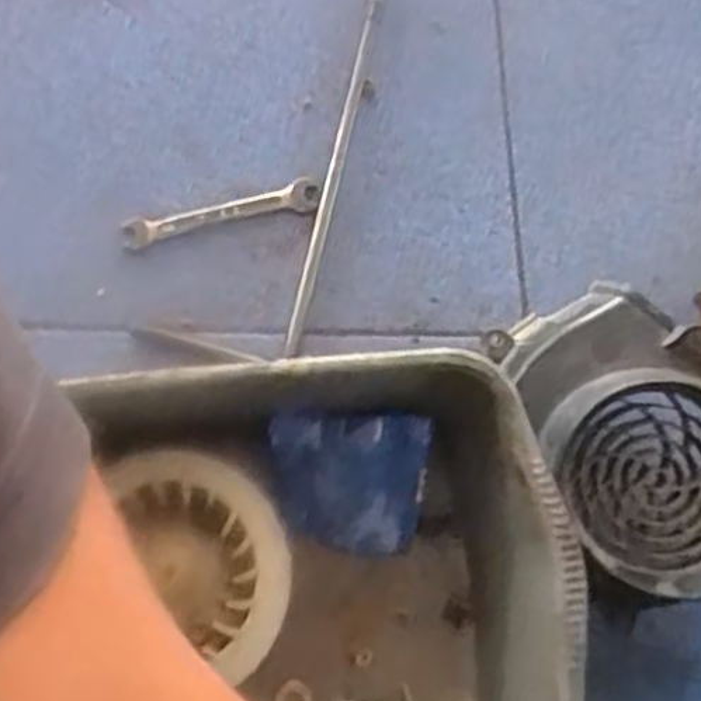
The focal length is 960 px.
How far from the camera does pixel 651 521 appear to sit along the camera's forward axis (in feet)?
1.854

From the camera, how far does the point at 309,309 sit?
2.080 ft

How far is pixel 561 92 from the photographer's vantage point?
69.5 centimetres

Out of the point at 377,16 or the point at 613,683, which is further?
the point at 377,16

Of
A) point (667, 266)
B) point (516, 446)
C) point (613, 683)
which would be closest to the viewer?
point (516, 446)

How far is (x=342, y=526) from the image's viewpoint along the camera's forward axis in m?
0.581

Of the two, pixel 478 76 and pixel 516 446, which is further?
pixel 478 76

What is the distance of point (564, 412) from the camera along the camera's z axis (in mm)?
560

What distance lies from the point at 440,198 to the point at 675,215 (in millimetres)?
159

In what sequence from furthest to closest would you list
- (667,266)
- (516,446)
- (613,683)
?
(667,266), (613,683), (516,446)

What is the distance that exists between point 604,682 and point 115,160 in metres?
0.438

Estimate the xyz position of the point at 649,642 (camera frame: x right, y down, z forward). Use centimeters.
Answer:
(17.0, 16.6, 61.7)

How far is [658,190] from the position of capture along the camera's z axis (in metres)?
0.681

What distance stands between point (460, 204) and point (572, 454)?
18.9cm

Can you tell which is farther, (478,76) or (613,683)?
(478,76)

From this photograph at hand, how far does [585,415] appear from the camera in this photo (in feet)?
1.840

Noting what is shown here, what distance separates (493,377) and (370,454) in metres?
0.098

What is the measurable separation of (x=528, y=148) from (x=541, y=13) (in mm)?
113

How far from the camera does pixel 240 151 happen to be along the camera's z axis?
0.645 m

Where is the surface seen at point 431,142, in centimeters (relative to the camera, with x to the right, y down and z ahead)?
(5.7, -14.4, 66.5)

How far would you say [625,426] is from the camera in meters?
0.563

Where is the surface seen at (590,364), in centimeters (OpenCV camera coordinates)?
(13.2, 0.6, 56.5)
